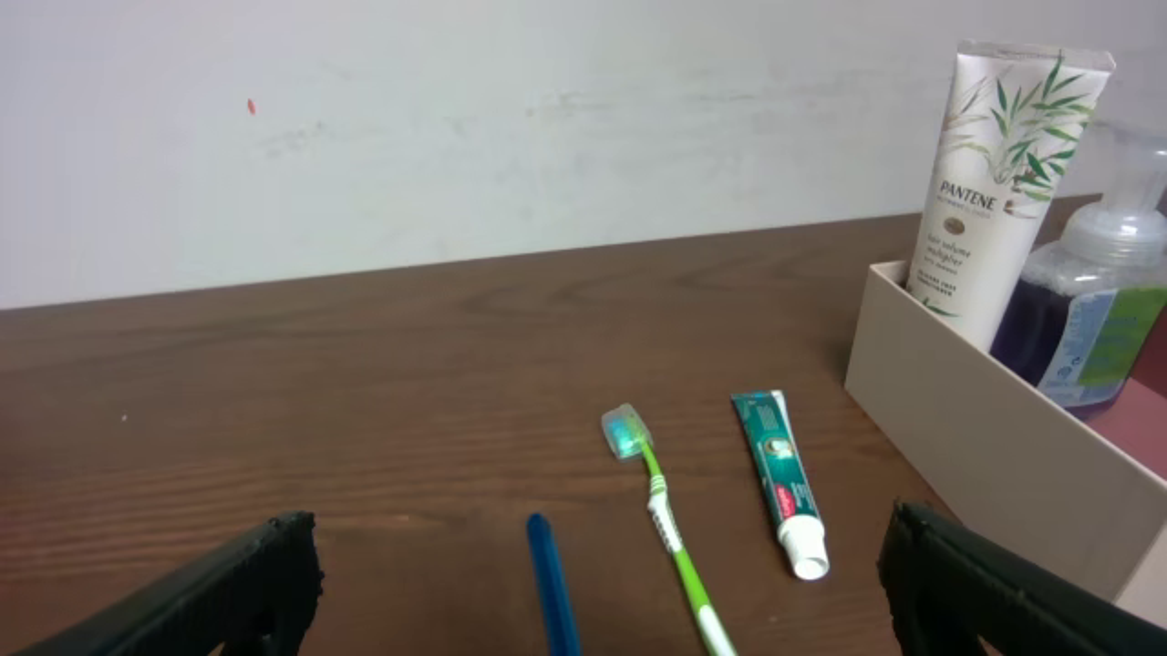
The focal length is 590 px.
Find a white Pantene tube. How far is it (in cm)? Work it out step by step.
Position in the image: (1027, 88)
Edge pixels: (926, 305), (1041, 47)
Apparent size = sqrt((1041 - 926)^2 + (305 - 47)^2) = 282 px
True size ≈ 12.9 cm
Distance = focal length * true size / apparent size = 590 * 12.9 / 282 = 27.0 cm
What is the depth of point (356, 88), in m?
0.532
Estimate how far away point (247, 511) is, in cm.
33.7
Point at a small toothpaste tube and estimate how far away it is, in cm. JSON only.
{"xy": [759, 407], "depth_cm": 36.7}
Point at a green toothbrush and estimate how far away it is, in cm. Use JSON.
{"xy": [626, 430], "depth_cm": 36.3}
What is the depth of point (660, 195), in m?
0.619
